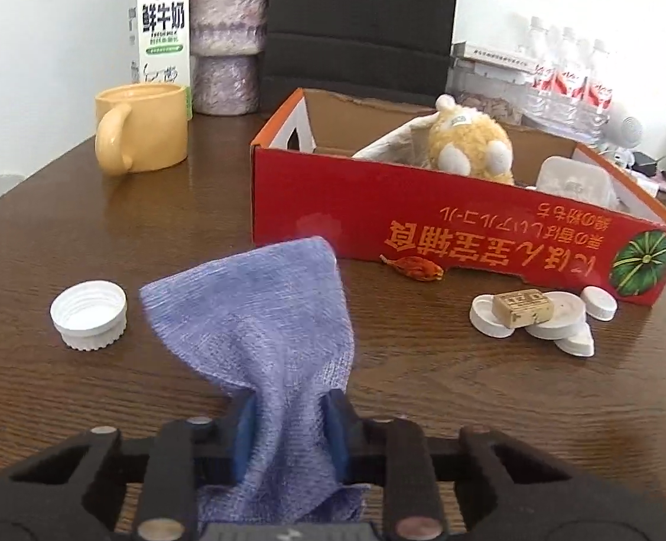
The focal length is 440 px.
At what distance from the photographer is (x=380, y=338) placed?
8.98 inches

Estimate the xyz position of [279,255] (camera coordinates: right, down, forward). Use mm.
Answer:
(-21, -6, 175)

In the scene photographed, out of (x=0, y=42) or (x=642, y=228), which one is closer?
(x=642, y=228)

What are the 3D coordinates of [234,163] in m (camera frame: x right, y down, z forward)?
(-0.098, -0.109, 0.431)

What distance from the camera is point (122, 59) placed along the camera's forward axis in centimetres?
64.9

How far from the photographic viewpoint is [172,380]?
18.8cm

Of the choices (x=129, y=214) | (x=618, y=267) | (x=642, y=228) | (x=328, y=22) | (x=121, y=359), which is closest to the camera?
(x=121, y=359)

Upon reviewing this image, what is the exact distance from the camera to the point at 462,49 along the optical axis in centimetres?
50.0

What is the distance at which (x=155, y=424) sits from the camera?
0.17 m

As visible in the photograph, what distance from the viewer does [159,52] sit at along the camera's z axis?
50.0 centimetres

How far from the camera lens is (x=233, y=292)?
0.16 metres

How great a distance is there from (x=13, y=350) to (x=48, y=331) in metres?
0.02

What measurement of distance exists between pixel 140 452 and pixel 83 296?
149 millimetres

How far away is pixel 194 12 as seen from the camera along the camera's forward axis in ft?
1.68

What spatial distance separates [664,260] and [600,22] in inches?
22.40

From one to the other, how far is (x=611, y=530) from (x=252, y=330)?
0.423 ft

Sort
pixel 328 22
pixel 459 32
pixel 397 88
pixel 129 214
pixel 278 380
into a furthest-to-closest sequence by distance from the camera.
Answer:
pixel 459 32 → pixel 397 88 → pixel 328 22 → pixel 129 214 → pixel 278 380

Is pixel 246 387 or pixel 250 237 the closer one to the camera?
pixel 246 387

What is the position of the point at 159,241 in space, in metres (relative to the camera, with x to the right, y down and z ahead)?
(-0.119, -0.021, 0.288)

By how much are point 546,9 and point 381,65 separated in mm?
335

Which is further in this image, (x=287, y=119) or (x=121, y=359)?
(x=287, y=119)

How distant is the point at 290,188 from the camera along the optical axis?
0.861 feet

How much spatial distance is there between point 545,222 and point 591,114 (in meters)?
0.53
